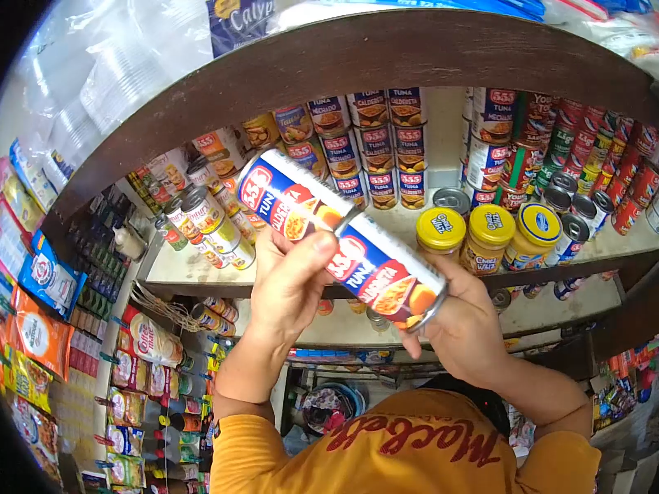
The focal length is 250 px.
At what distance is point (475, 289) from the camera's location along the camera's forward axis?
17.2cm

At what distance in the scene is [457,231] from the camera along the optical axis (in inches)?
10.41

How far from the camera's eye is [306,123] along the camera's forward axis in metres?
0.329

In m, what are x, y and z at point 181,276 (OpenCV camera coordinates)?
(-0.339, 0.066, 0.499)

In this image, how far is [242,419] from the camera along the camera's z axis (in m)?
0.234

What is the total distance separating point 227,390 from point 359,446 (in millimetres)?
181

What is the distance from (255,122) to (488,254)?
36.5 centimetres

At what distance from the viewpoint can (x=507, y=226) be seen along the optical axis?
0.800 feet

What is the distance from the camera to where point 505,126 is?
21.9 centimetres

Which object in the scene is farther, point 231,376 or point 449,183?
point 449,183

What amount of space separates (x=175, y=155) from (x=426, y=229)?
392 millimetres

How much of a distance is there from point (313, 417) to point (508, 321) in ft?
3.551

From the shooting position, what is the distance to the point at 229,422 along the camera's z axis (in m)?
0.230

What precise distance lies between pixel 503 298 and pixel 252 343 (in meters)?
0.487

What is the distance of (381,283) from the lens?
161 mm

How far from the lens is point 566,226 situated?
235 millimetres

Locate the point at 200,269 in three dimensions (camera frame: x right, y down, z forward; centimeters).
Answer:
(-28.0, 4.8, 49.5)

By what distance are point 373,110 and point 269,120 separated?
0.483 feet

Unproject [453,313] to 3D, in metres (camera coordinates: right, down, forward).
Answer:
(0.090, 0.050, 0.165)
